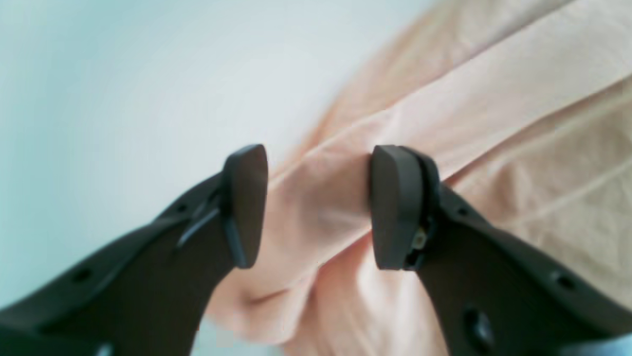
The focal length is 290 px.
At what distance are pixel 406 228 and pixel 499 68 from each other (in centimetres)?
10.1

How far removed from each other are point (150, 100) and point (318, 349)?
0.552ft

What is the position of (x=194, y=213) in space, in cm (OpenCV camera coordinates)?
(-3.3, 1.0, 7.9)

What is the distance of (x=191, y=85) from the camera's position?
0.536ft

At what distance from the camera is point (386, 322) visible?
0.140m

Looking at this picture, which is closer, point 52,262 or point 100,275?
point 100,275

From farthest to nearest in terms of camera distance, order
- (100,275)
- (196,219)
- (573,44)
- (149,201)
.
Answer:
(149,201), (573,44), (196,219), (100,275)

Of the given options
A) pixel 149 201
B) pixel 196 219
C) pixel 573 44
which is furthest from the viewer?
pixel 149 201

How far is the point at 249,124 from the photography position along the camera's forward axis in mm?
156

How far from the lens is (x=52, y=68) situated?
0.615 feet

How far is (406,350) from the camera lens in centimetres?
13.8

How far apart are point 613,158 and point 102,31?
0.279 meters

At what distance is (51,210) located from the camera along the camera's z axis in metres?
0.193

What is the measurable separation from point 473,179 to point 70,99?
241mm

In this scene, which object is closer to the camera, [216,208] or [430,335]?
[216,208]

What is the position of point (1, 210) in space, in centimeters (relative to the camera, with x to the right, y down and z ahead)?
(-22.3, 2.3, 20.5)

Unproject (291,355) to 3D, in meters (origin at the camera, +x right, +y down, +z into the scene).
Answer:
(-0.014, 0.097, 0.155)

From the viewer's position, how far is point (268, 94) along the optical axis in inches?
6.05

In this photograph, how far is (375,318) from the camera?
0.140m

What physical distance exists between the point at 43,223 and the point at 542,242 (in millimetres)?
298

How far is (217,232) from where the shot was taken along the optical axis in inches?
3.34

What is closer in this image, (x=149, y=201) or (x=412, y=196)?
(x=412, y=196)

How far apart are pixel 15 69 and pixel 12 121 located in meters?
0.034
